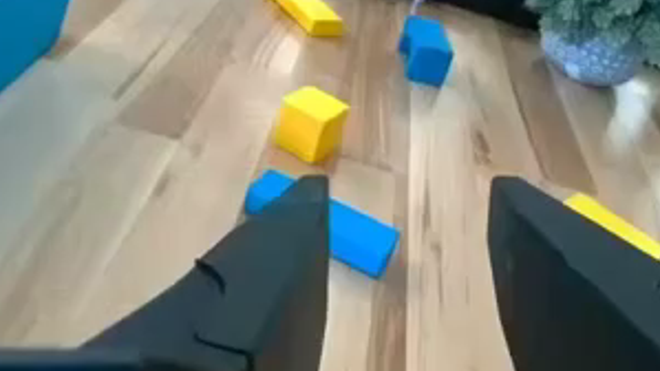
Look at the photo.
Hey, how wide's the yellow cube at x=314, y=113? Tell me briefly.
About 37mm.

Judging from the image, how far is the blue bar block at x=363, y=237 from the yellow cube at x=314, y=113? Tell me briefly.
approx 90mm

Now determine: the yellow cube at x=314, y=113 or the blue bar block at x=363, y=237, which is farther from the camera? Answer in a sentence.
The yellow cube is the farther one.

